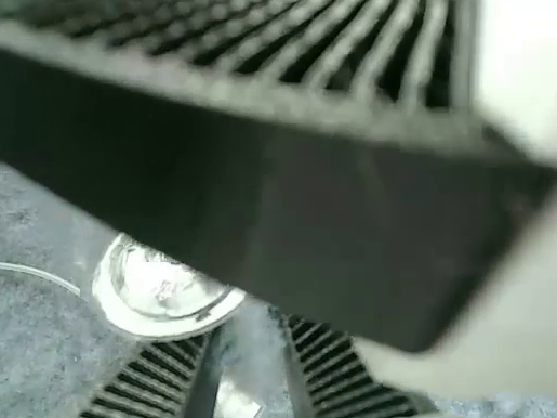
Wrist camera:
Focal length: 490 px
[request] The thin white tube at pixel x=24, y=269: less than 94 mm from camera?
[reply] No.
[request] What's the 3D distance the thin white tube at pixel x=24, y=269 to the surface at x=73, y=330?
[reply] Best guess: 40 mm.
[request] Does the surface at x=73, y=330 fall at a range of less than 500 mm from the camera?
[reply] Yes.
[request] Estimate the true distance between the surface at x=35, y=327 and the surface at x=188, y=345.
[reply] They're about 141 mm apart.
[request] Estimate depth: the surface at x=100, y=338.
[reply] The surface at x=100, y=338 sits about 218 mm away.
